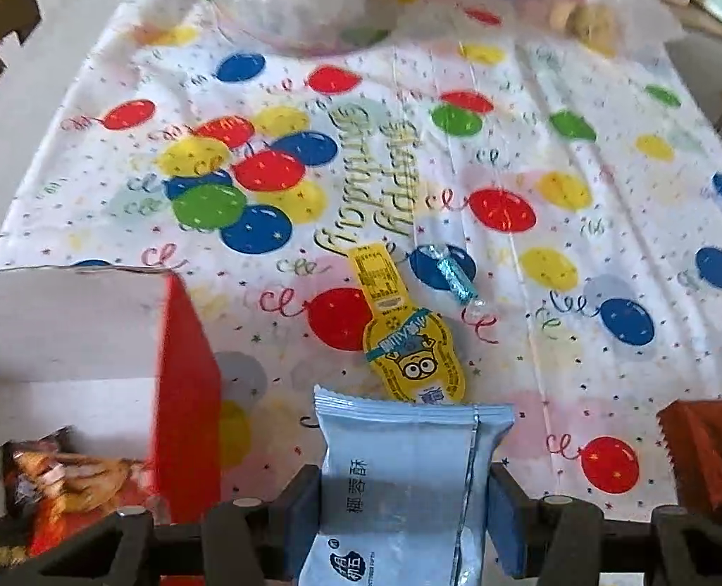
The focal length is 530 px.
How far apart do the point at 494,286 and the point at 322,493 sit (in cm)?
23.2

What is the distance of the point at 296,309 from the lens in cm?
31.8

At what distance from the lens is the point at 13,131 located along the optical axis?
1.303ft

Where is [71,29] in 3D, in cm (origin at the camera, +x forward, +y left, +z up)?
(49.1, 33.8, 31.4)

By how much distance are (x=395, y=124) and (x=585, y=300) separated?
0.666 feet

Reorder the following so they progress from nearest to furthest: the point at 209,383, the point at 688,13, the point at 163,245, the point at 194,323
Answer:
the point at 194,323
the point at 209,383
the point at 163,245
the point at 688,13

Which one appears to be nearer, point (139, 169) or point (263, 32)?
point (139, 169)

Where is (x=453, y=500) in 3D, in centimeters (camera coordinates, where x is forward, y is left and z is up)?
(13.0, -2.4, -5.4)

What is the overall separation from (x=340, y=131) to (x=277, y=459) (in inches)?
10.11

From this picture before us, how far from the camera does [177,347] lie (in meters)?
0.202

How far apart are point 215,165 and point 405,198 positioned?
0.468ft

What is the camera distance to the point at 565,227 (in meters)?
0.373

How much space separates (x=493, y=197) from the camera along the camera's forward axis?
14.94 inches

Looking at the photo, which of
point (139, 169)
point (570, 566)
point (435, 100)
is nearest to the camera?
point (570, 566)

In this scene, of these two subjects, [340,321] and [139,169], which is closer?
[340,321]

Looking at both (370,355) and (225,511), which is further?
(370,355)

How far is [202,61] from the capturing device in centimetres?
44.3

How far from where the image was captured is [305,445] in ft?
0.902

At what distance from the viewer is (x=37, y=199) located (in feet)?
1.151

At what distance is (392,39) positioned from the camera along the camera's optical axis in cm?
47.7

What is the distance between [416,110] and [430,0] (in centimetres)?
21.5

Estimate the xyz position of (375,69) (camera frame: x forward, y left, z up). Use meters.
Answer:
(0.449, -0.010, 0.204)

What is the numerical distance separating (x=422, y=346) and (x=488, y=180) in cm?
15.8
